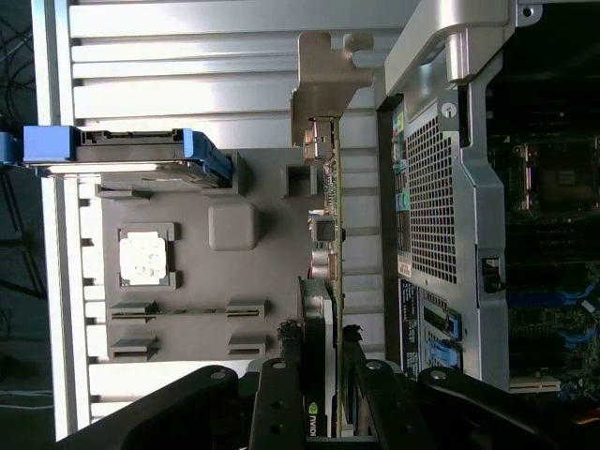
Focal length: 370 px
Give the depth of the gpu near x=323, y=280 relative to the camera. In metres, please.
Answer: 0.154 metres.
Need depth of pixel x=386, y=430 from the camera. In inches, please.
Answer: 3.0 inches.
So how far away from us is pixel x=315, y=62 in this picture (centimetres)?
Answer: 12.4 centimetres.
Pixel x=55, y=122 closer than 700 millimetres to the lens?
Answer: Yep.
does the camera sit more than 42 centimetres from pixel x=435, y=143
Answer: Nope.
